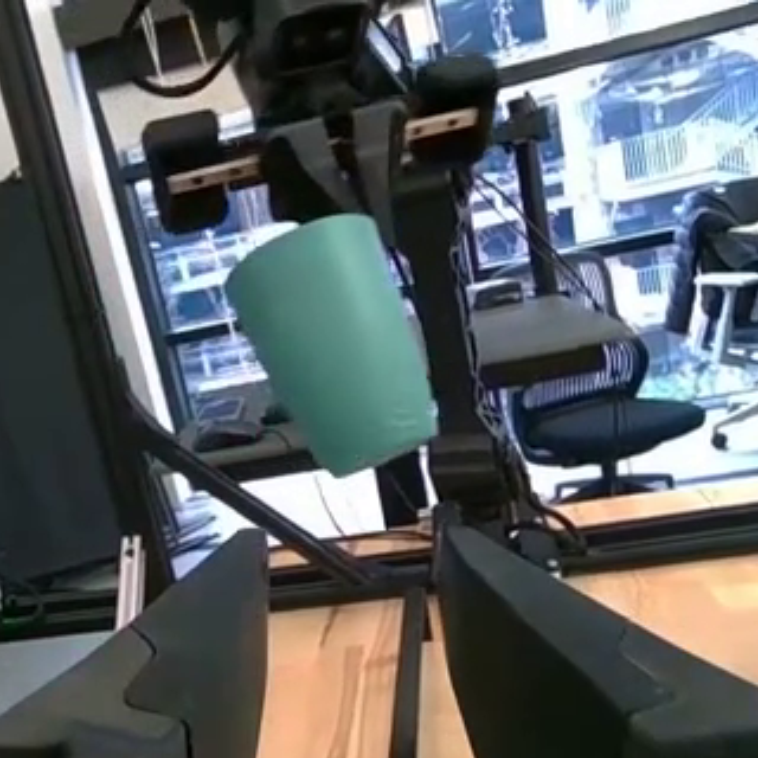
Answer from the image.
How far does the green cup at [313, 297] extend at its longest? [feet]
The longest visible dimension of the green cup at [313, 297] is 0.3 feet.

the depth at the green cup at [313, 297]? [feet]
The camera depth at the green cup at [313, 297] is 1.1 feet.

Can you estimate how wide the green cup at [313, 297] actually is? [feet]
The width of the green cup at [313, 297] is 0.2 feet.

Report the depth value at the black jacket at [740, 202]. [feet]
The camera is separated from the black jacket at [740, 202] by 10.2 feet.

